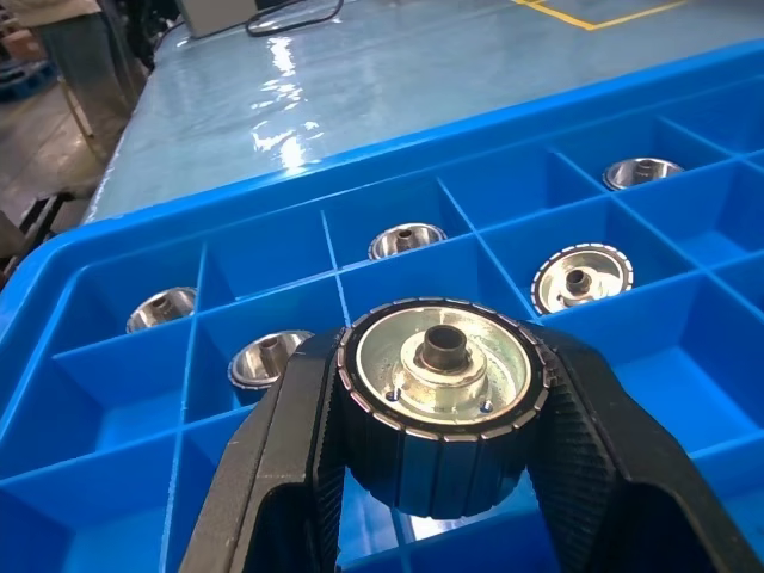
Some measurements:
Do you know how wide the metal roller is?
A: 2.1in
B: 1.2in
B: 1.2in

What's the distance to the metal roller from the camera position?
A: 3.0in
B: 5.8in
A: 3.0in

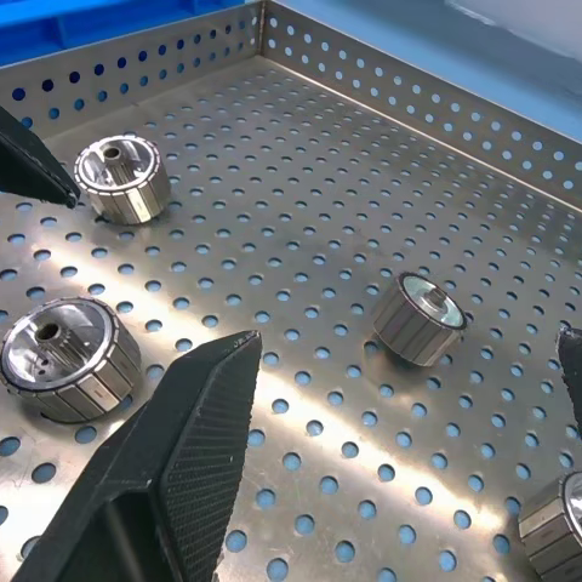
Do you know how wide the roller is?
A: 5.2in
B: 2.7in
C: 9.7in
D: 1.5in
D: 1.5in

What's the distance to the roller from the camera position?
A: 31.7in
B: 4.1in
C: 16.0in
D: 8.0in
D: 8.0in

